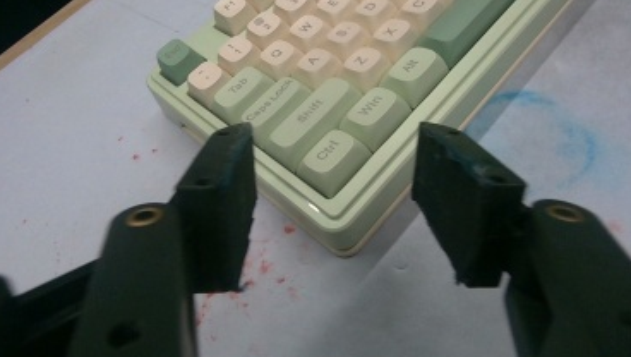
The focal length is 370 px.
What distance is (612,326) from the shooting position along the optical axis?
0.177 feet

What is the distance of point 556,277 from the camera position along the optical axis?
63 millimetres

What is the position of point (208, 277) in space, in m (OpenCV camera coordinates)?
(-0.025, 0.023, 0.087)

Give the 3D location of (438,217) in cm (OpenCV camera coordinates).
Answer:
(3.3, 1.0, 10.0)

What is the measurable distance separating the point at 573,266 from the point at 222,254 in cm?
6.9

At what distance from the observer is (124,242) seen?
0.226ft

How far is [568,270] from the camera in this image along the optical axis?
6.2cm

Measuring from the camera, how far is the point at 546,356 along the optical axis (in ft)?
0.209

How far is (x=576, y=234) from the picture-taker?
0.225 ft

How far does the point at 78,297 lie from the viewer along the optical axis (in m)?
0.074

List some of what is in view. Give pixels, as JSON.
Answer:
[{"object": "keyboard", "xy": [330, 83]}, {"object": "faint blue ring", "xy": [554, 134]}]

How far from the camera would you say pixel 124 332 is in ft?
0.177

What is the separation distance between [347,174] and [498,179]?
10.9 centimetres

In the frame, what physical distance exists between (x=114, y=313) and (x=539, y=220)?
0.076 m

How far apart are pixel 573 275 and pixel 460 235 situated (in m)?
0.028

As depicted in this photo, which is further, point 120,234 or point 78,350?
point 120,234
